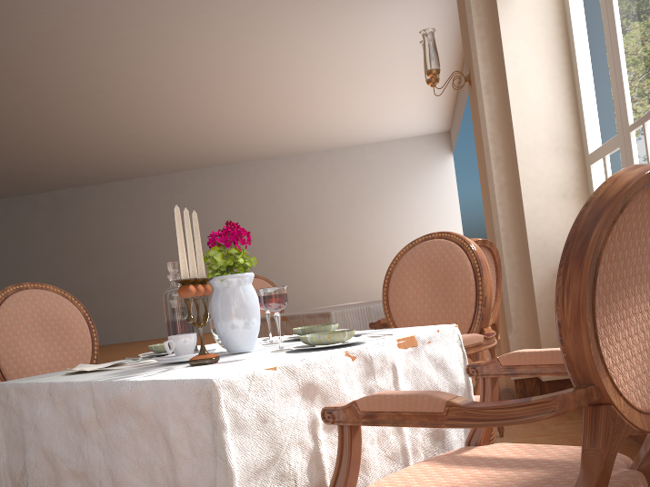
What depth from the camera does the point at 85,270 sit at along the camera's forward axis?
20.0m

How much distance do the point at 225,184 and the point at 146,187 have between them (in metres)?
1.98

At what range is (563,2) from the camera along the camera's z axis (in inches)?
176

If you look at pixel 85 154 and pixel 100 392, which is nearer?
pixel 100 392

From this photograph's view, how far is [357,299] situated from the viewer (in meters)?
19.1

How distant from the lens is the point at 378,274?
19116 millimetres

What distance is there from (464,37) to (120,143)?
37.6ft

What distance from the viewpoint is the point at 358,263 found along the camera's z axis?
1918 cm

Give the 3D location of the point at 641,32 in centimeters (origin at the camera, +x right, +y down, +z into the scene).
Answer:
(122, -81, 318)

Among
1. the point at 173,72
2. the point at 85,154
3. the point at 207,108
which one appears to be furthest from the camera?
the point at 85,154

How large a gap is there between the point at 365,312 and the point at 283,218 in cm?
1557

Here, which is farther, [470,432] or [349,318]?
[349,318]

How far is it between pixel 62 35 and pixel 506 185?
643cm

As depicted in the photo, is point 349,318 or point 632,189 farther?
point 349,318

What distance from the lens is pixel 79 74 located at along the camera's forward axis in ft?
35.2

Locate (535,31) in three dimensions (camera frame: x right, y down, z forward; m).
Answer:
(1.15, -1.16, 4.48)

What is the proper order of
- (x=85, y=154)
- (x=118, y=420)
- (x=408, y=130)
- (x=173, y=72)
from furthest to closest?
(x=408, y=130), (x=85, y=154), (x=173, y=72), (x=118, y=420)

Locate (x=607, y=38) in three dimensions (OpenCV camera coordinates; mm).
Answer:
(1251, -906, 3652)

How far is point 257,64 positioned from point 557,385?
8.09 m

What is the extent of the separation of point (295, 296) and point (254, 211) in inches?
90.7

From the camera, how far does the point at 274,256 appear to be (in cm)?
1943

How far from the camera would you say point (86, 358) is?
2.51 meters

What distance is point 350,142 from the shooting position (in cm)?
1874
